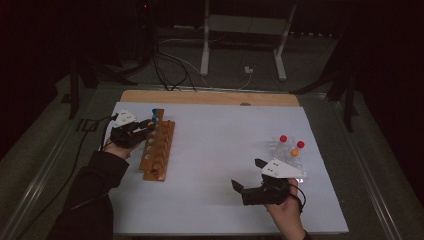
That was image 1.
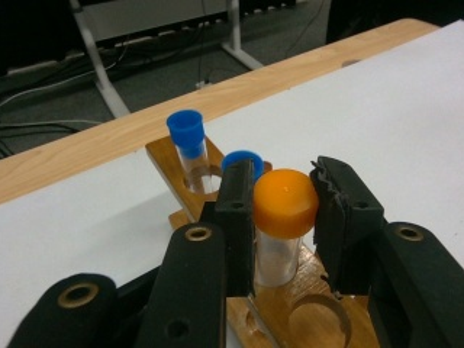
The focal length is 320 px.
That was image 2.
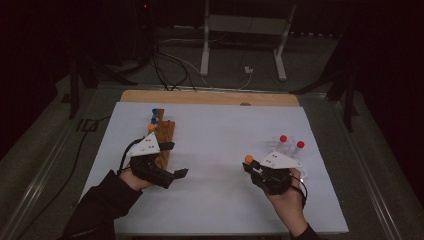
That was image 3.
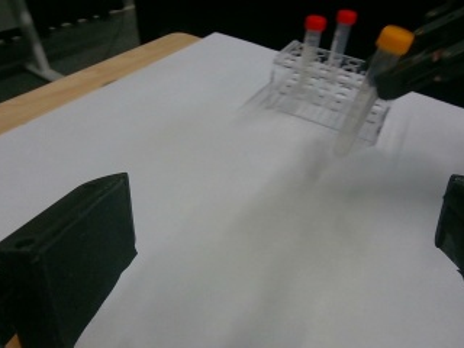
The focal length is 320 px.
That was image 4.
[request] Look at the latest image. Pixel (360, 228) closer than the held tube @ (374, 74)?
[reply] nope
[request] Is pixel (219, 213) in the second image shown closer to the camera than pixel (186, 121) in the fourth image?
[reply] yep
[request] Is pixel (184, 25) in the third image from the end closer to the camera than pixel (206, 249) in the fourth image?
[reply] nope
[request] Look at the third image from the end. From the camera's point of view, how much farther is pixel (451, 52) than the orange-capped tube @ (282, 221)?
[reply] 36.2 centimetres
